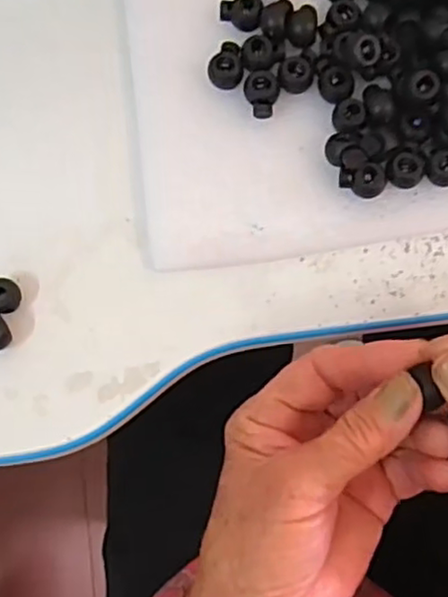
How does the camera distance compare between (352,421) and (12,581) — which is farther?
(12,581)

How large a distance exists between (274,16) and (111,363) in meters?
0.189

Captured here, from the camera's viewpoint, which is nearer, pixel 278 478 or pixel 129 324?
pixel 278 478

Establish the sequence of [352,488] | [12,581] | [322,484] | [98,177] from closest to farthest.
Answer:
[322,484] → [352,488] → [98,177] → [12,581]

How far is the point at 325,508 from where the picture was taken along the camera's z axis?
0.246 meters

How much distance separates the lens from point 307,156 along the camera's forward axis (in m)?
0.332

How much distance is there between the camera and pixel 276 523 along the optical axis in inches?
9.48

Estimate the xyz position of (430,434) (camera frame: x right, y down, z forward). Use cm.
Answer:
(7.9, 5.2, 24.9)

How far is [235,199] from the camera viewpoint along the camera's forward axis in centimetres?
33.3

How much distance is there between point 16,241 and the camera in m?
0.346

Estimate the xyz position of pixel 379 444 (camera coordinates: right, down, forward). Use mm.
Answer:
(58, 55, 246)

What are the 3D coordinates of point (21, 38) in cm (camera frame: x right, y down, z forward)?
(-11.0, -14.2, 37.7)

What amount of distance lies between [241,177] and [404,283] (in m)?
0.096

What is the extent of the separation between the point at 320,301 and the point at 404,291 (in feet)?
0.137

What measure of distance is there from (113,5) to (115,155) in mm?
83

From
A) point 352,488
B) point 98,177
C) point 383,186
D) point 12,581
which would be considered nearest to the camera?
point 352,488

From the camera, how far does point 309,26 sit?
0.333 metres

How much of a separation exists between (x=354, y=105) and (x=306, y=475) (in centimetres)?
18.4

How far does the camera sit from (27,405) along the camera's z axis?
322 mm

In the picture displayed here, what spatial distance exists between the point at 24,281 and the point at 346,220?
6.36 inches

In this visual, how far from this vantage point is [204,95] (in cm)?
34.1

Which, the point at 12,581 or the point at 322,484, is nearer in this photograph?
the point at 322,484

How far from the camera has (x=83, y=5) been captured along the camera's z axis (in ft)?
1.214
